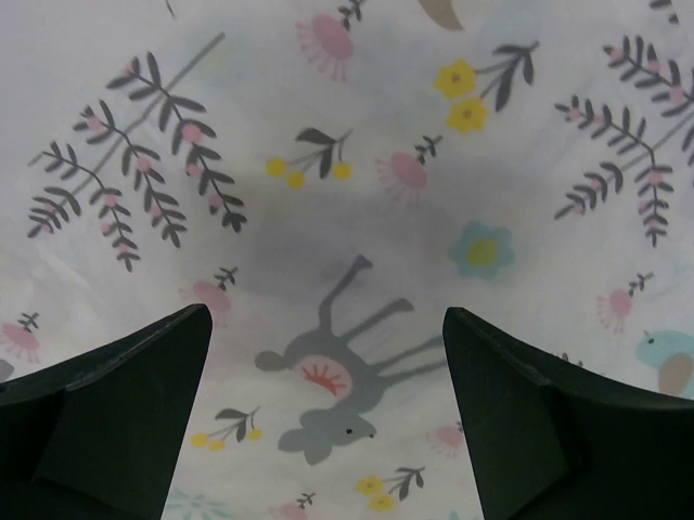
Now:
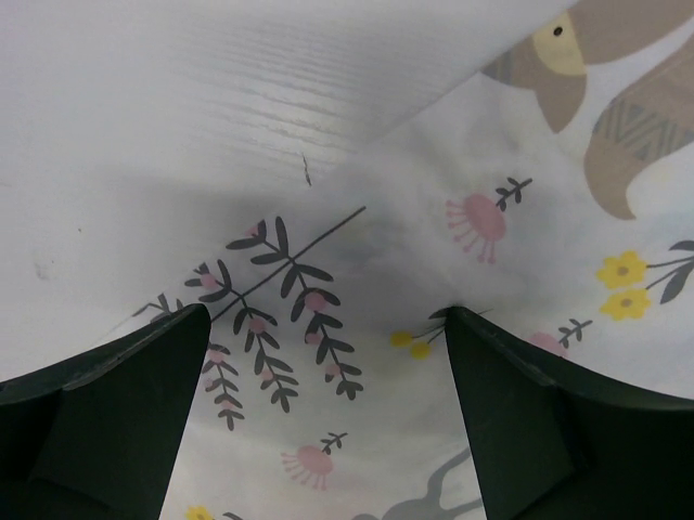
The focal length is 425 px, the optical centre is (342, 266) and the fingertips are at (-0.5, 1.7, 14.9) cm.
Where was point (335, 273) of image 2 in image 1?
[206, 103]
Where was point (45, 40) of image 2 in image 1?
out of view
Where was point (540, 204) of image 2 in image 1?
[379, 20]
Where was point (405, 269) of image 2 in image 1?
[268, 94]
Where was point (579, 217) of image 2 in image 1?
[414, 30]
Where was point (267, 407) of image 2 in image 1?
[159, 244]
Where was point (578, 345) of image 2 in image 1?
[433, 161]
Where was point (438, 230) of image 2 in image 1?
[293, 52]
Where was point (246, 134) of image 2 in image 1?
out of view
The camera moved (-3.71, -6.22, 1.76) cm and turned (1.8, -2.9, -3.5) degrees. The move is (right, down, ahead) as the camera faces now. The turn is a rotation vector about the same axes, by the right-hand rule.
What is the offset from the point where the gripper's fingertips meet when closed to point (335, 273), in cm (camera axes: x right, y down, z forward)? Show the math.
Match in image 1: (206, 103)
Lens distortion: small
With the camera's turn undone = (206, 103) rotated by (-1.8, 2.9, 3.5) degrees = (240, 113)
Disparity in y = 113 − 273 = -160 px
Pixels from centre = 113 − 266 = -153 px
Depth = (focal length × move down − pixels from centre × move ahead) / disparity = (425 × (-6.22) − (-153) × 1.76) / (-160) = (-2643.5 − (-269.28)) / (-160) = -2374.22 / (-160) = 14.8 cm
Right of the camera = (x − centre x) × depth / focal length = (335 − 342) × 14.8 / 425 = -0.2 cm
Down from the camera = (y − centre y) × depth / focal length = (273 − 266) × 14.8 / 425 = 0.2 cm
Offset = (right, down, depth) − fingertips = (-0.2, 0.2, 14.8) − (-0.5, 1.7, 14.9) = (0.3, -1.5, -0.1) cm
Would closing now pinch that exact spot? maybe
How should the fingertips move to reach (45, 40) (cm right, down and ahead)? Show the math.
Match in image 1: out of view, so can't triangulate
Depth ≈ 13.1 cm
Right of the camera ≈ -9.3 cm
Down from the camera ≈ -7.1 cm
Offset = (right, down, depth) − fingertips = (-9.3, -7.1, 13.1) − (-0.5, 1.7, 14.9) = (-8.8, -8.8, -1.8) cm
Would closing now pinch that exact spot? no
